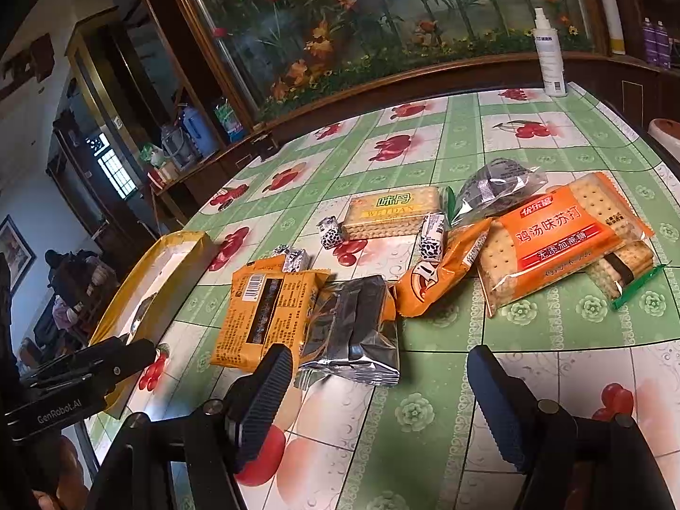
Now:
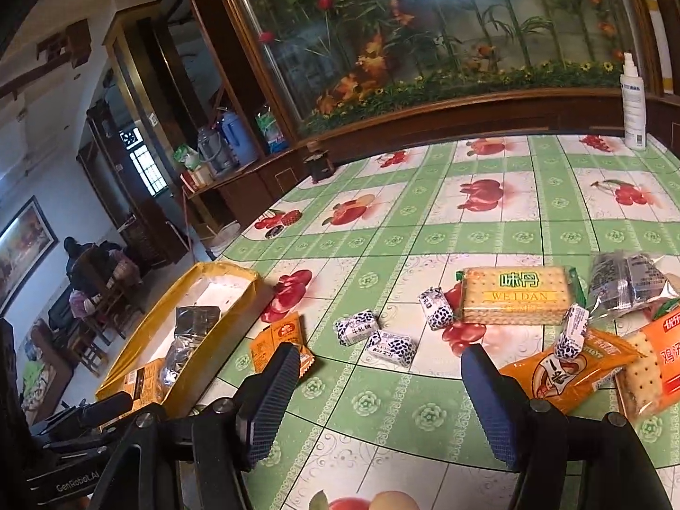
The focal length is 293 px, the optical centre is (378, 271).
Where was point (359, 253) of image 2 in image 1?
[285, 206]
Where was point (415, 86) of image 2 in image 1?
[361, 65]
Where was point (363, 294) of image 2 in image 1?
[282, 234]
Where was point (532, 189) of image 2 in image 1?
[437, 137]
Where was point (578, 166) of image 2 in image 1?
[487, 114]
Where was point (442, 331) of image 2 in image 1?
[333, 249]
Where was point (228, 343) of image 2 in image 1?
[182, 290]
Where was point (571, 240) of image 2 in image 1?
[459, 170]
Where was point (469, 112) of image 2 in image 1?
[414, 85]
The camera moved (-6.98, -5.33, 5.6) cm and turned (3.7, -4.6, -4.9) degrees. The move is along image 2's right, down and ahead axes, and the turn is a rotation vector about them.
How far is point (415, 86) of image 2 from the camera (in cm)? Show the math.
Same point in image 1: (361, 65)
Lens distortion: too large to triangulate
Depth by eye ≈ 109.8 cm
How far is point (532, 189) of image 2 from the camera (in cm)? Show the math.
Same point in image 1: (437, 137)
Lens distortion: too large to triangulate
Depth by eye ≈ 33.4 cm
